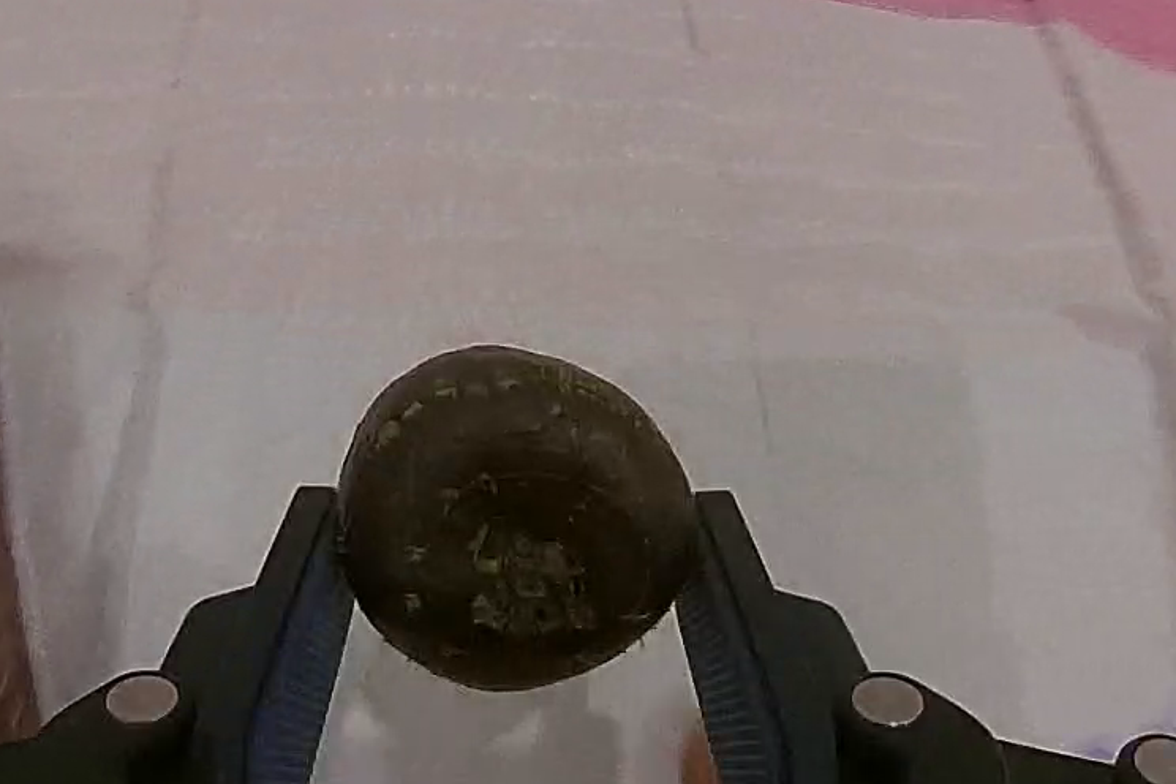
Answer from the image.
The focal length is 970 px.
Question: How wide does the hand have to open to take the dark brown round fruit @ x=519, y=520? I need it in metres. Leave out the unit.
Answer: 0.040

